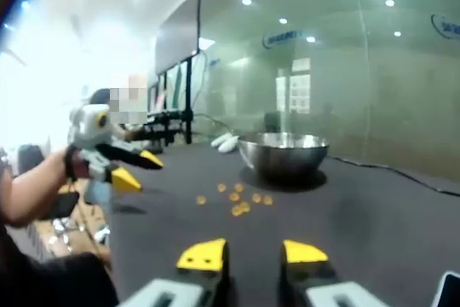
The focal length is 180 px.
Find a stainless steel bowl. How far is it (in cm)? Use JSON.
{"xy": [278, 155], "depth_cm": 30.0}
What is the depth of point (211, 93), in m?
1.256
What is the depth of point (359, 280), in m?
0.121
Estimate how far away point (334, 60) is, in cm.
56.1
